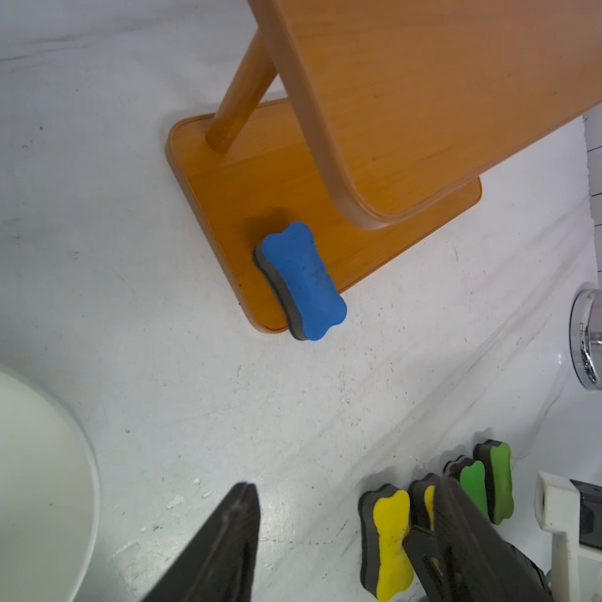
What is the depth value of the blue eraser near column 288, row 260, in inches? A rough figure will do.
8 inches

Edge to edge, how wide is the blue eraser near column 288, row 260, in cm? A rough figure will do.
4 centimetres

